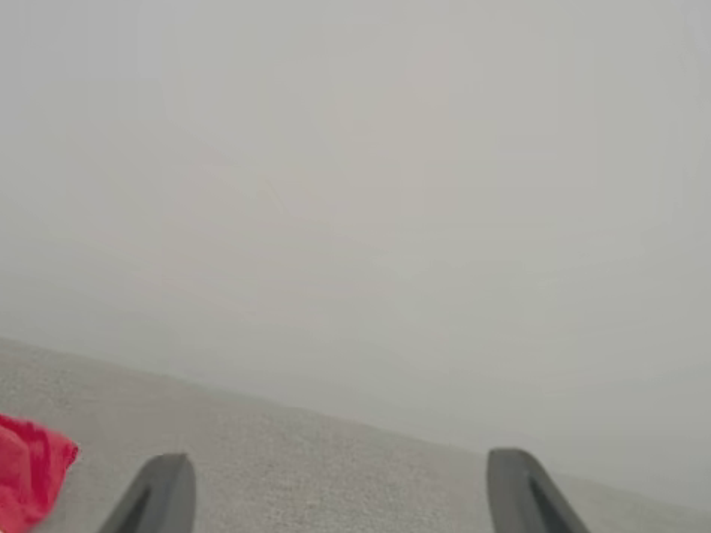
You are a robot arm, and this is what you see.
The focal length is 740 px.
The camera is separated from the spot at <548, 346> by 66.0 cm.
The camera is separated from the spot at <367, 175> by 58.1 cm.
The camera is separated from the spot at <602, 505> by 40.6 cm.
